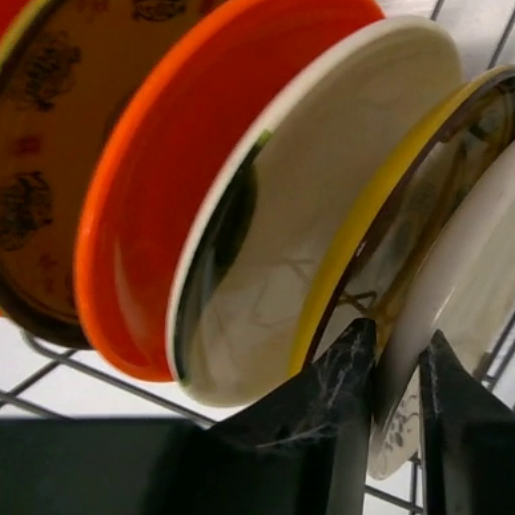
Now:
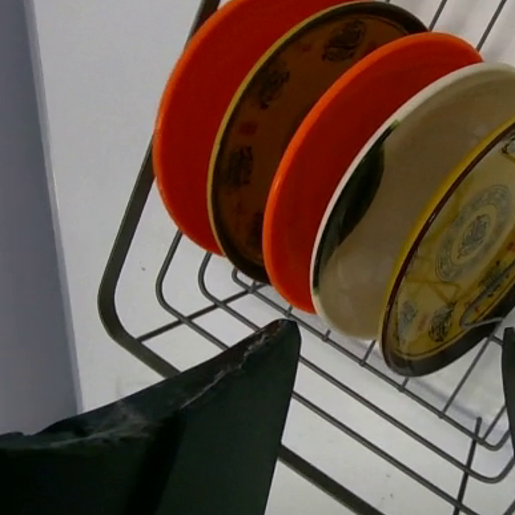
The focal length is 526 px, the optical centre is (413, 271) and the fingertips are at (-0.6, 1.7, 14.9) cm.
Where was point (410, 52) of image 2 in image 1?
[272, 8]
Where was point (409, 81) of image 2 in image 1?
[277, 53]
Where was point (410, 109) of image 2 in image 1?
[285, 110]
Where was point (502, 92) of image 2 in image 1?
[413, 54]
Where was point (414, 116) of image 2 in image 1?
[293, 115]
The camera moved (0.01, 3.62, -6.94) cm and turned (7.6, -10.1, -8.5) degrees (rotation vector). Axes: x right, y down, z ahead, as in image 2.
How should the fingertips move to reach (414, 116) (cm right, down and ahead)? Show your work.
Same point in image 1: (293, 115)
Lens distortion: small
Without the rotation = (293, 115) rotated by (-7.6, 10.1, 8.5) degrees = (408, 182)
Disparity in y = 182 - 116 = 66 px
Pixels from centre = 182 - 271 = -89 px
Depth = (focal length × move down - pixels from centre × move ahead) / disparity = (526 × 3.62 - (-89) × (-6.94)) / 66 = (1904.12 - 617.66) / 66 = 1286.46 / 66 = 19.5 cm
Right of the camera = (x - centre x) × depth / focal length = (414 - 413) × 19.5 / 526 = 0.0 cm
Down from the camera = (y - centre y) × depth / focal length = (116 - 271) × 19.5 / 526 = -5.7 cm
From the fingertips = (right, down, depth) - fingertips = (0.0, -5.7, 19.5) - (-0.6, 1.7, 14.9) = (0.6, -7.4, 4.6) cm
Between the fingers? no
